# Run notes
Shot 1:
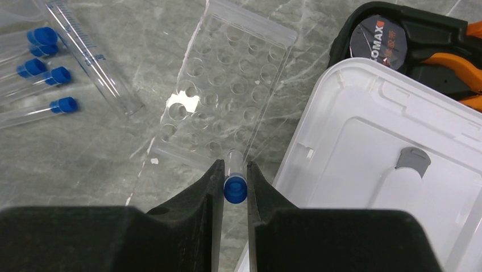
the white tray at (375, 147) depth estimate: 21 cm
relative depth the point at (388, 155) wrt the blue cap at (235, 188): 9 cm
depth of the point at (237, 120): 23 cm
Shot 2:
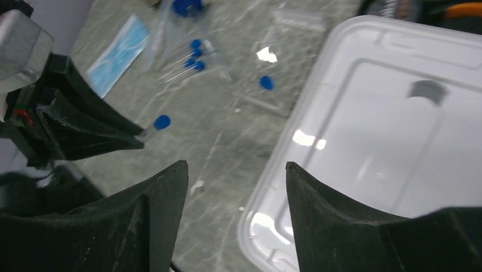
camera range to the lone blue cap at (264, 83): 26 cm
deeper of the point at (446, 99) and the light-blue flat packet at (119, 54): The light-blue flat packet at (119, 54)
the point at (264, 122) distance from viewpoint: 35 cm
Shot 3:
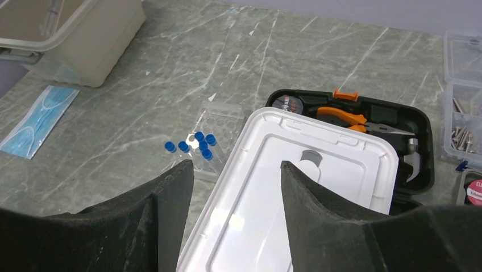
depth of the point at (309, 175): 35 cm
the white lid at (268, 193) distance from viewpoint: 35 cm
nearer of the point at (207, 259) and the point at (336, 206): The point at (336, 206)
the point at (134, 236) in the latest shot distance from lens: 7 cm
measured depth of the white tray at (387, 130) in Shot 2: 25 cm
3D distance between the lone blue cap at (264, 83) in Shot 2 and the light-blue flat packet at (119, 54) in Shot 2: 41 cm
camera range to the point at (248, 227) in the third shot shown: 33 cm
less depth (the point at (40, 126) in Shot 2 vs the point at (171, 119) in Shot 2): The point at (40, 126) in Shot 2
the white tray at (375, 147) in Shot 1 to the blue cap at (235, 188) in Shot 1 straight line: 14 cm
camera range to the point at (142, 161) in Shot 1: 23 cm
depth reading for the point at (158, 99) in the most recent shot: 51 cm
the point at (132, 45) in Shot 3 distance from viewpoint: 61 cm
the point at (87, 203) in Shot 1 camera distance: 23 cm
